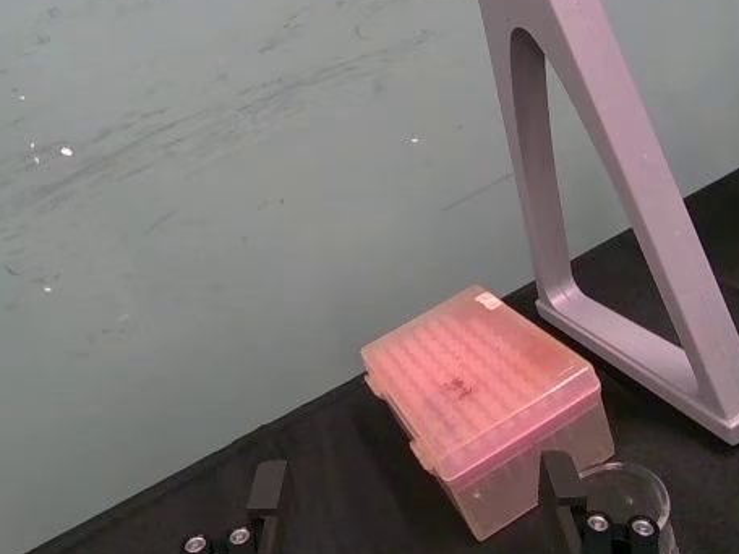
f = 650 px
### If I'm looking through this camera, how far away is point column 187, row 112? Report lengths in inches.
It's 24.6 in away.

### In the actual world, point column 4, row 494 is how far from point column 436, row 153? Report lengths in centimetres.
I'd say 59.9 cm.

